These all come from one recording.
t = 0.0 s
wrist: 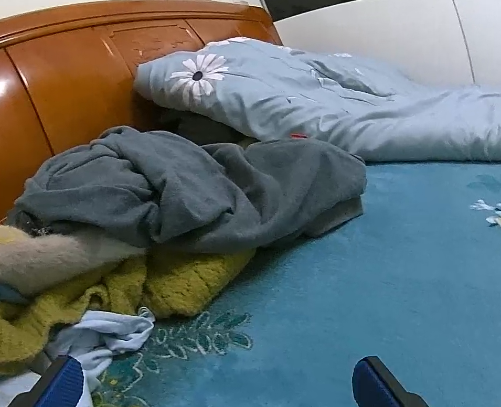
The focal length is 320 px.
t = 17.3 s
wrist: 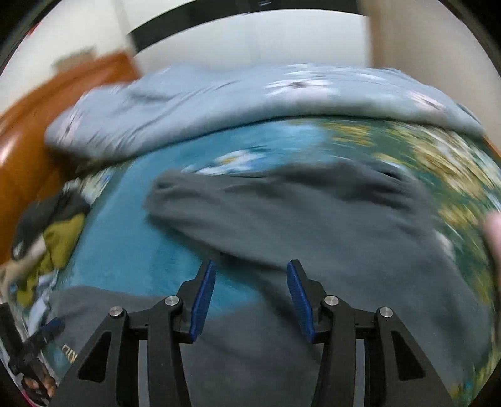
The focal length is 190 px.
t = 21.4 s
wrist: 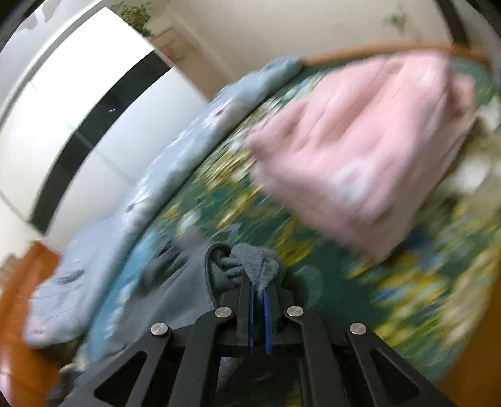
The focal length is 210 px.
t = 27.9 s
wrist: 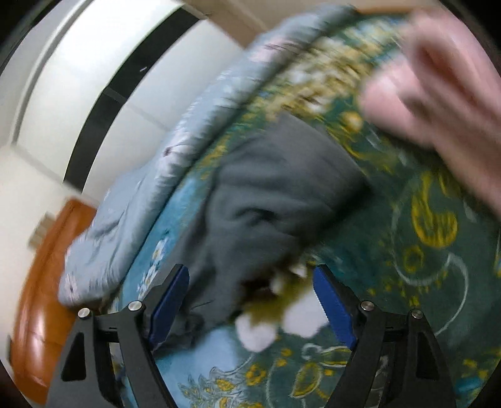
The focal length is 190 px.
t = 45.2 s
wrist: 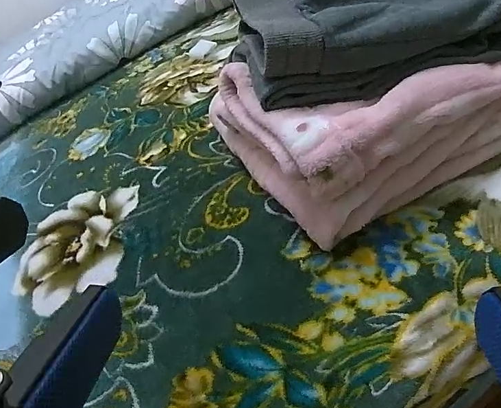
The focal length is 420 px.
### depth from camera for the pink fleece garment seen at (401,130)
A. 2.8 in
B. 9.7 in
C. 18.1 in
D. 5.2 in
B. 9.7 in

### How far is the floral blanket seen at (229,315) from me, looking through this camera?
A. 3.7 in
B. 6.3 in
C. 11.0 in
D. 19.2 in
C. 11.0 in

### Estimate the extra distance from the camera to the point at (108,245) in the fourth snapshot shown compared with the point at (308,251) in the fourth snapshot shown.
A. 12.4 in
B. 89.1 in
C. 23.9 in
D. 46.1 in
C. 23.9 in

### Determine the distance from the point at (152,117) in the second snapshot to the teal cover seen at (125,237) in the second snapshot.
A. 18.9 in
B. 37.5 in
A. 18.9 in

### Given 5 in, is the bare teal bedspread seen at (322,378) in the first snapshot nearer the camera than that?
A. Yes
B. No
B. No

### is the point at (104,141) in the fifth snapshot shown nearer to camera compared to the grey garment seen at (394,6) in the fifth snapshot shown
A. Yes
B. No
B. No

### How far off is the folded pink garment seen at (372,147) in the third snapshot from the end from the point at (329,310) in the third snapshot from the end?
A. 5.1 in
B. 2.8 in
A. 5.1 in

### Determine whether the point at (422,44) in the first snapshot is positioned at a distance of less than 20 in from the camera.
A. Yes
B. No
B. No

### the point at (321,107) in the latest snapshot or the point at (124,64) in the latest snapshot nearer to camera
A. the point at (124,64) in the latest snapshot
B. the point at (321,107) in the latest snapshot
B. the point at (321,107) in the latest snapshot

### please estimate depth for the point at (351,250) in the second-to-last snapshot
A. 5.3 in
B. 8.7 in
A. 5.3 in

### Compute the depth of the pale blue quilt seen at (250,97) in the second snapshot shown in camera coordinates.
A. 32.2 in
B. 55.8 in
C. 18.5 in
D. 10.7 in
C. 18.5 in

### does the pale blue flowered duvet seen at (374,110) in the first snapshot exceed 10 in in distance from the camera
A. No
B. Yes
B. Yes

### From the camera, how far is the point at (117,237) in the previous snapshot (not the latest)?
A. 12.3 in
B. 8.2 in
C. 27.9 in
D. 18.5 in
C. 27.9 in

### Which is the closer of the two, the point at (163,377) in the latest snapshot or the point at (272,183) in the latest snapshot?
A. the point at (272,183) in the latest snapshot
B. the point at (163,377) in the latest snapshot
B. the point at (163,377) in the latest snapshot

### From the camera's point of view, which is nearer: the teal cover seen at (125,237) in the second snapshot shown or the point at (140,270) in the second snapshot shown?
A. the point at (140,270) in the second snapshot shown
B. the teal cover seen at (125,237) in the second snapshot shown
A. the point at (140,270) in the second snapshot shown

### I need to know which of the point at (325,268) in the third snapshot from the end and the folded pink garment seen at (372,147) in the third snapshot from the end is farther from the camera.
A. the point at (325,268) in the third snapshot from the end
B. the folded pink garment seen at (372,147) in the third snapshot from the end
A. the point at (325,268) in the third snapshot from the end

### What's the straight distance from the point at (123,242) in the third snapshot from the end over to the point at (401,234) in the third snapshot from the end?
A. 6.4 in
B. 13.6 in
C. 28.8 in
C. 28.8 in

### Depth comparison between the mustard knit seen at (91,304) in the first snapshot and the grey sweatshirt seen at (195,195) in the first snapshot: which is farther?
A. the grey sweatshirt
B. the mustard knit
A. the grey sweatshirt

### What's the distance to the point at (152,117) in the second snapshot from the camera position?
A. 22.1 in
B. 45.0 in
A. 22.1 in

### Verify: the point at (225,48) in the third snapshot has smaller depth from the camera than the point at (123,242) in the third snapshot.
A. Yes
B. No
B. No

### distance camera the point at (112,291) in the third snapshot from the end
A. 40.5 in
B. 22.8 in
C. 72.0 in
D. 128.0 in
B. 22.8 in

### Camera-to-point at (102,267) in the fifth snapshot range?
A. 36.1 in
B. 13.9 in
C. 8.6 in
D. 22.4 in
B. 13.9 in

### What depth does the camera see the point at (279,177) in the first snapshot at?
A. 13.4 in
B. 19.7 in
A. 13.4 in

